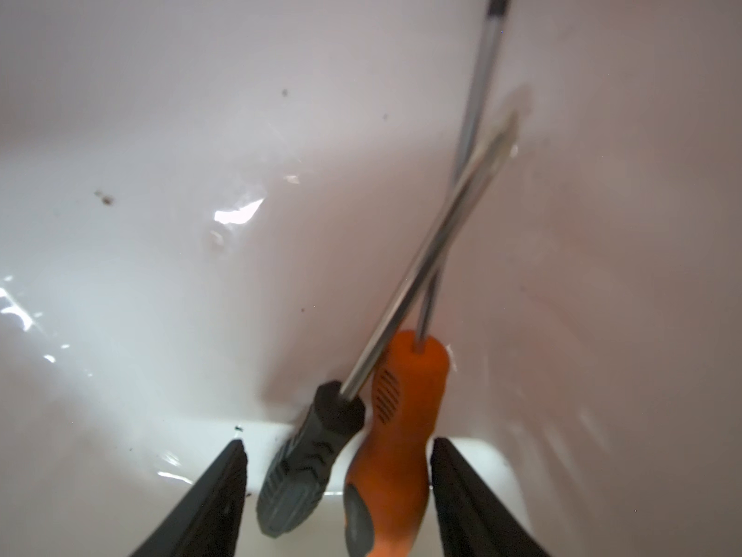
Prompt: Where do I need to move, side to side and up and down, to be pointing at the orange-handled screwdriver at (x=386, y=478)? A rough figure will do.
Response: Right by 1 centimeter, down by 0 centimeters

